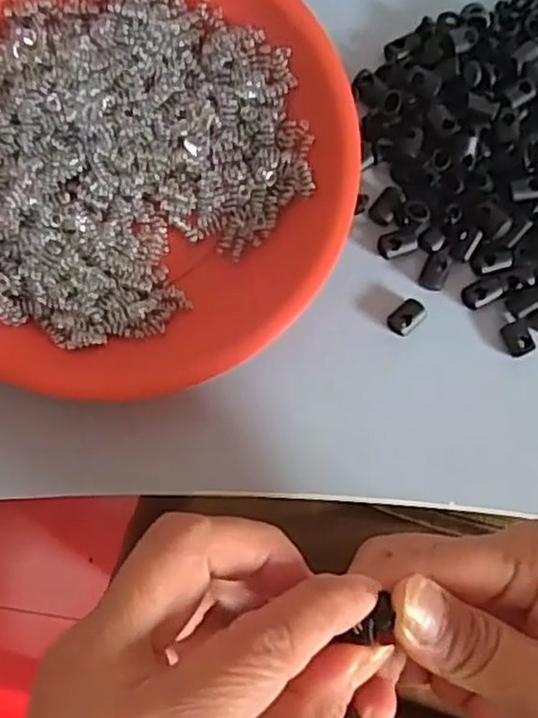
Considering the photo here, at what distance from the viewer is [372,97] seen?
32.1cm

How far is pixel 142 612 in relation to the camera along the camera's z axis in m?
0.17

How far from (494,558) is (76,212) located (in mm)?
200

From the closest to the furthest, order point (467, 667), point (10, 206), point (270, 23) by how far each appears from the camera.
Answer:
point (467, 667), point (10, 206), point (270, 23)

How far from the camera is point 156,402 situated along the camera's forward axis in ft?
1.00

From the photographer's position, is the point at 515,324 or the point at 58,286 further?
the point at 515,324

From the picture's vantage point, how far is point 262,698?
0.17m

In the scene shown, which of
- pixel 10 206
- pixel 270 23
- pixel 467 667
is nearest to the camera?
pixel 467 667

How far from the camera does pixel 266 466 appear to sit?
12.03 inches

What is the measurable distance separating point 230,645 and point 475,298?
19.8cm

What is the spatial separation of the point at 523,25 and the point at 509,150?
6.4cm

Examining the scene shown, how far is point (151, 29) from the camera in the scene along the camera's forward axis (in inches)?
11.89

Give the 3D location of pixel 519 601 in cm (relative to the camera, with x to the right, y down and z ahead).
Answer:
(7.5, 7.3, 21.7)

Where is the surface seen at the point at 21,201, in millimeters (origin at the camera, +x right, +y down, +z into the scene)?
(-98, -62, 278)

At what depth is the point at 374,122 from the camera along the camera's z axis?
0.32 m

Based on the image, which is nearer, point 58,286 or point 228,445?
point 58,286

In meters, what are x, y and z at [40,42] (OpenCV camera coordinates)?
(-0.093, -0.128, 0.290)

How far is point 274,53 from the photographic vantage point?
0.30 m

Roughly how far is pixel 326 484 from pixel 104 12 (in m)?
0.22

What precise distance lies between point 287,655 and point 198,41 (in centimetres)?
24.7

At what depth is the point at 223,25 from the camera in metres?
0.31

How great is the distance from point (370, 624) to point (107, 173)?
0.20 m
